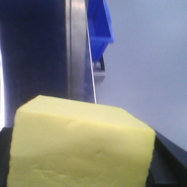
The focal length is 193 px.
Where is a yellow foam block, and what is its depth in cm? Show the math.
Pixel: (79, 136)
Endpoints: (11, 141), (154, 141)
Span in pixels = 154 − 11 = 143 px
Real span ≈ 5.7 cm
Distance = focal length × real span ÷ span in pixels = 193 × 5.7 ÷ 143 = 7.7 cm
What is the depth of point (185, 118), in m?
1.214
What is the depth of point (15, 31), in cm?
37.9
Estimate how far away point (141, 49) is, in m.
1.408
